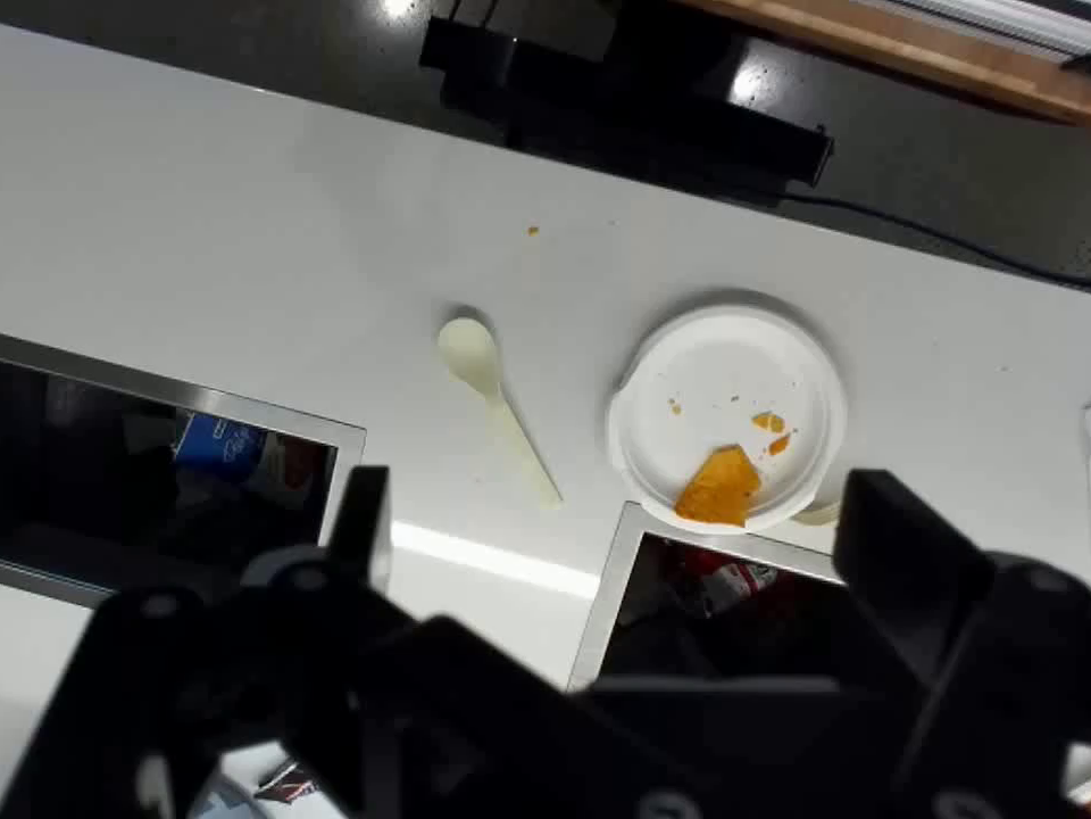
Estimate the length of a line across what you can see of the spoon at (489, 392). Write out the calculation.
Real span ≈ 14.3 cm
Edge pixels: (453, 319), (546, 507)
Span in pixels = √((546 - 453)² + (507 - 319)²) = 210 px
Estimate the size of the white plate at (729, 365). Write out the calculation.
Real span ≈ 14.9 cm
Edge pixels: (674, 525), (778, 316)
Span in pixels = √((778 - 674)² + (525 - 316)²) = 233 px
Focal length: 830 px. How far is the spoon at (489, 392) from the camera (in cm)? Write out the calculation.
Depth = focal length × real span / span in pixels = 830 × 14.3 / 210 = 56.5 cm
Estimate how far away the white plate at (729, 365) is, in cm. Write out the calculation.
Depth = focal length × real span / span in pixels = 830 × 14.9 / 233 = 53.1 cm
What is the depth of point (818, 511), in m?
0.55
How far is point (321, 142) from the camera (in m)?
0.54
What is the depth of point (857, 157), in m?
1.20
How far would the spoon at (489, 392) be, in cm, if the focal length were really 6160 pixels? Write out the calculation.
Depth = focal length × real span / span in pixels = 6160 × 14.3 / 210 = 419.5 cm
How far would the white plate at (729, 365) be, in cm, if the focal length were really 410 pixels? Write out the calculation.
Depth = focal length × real span / span in pixels = 410 × 14.9 / 233 = 26.2 cm
